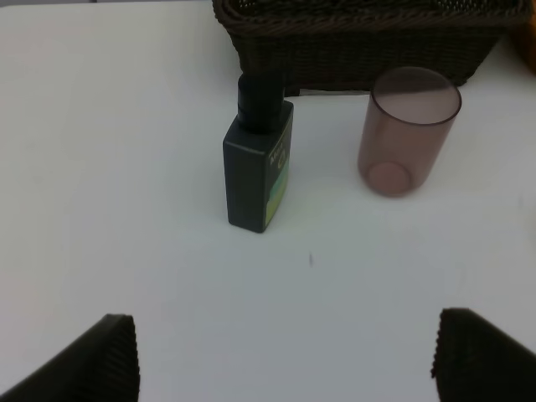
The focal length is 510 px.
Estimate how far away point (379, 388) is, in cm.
34.8
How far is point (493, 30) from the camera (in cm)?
46.2
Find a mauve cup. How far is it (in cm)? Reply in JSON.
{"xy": [414, 104], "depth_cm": 41.5}
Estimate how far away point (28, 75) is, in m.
0.542
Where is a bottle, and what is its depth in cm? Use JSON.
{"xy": [257, 138], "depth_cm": 34.6}
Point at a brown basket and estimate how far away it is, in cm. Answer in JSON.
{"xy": [333, 45], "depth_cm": 47.0}
